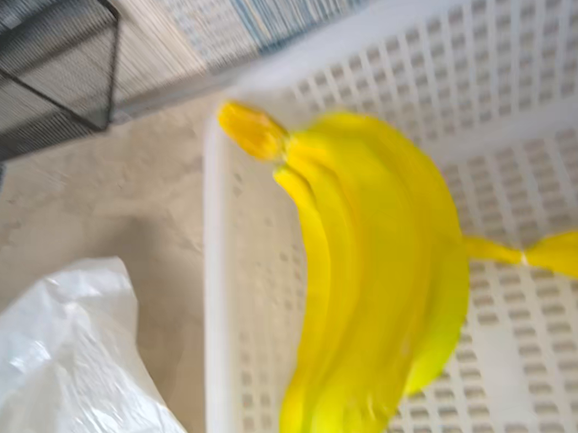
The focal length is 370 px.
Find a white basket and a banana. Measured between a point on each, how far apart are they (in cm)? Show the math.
White basket: pixel (576, 63), depth ≈ 21.1 cm
Banana: pixel (367, 189), depth ≈ 19.0 cm
Gap in the image plane ≈ 14.5 cm
Depth gap = 21.1 - 19.0 = 2.1 cm
Total distance = sqrt(gap in the image plane^2 + depth gap^2) = sqrt(14.5^2 + 2.1^2) = 14.7 cm
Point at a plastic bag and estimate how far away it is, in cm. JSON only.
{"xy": [10, 432], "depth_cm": 23.7}
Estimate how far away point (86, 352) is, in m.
0.27
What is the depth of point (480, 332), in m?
0.23
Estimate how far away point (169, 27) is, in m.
0.40
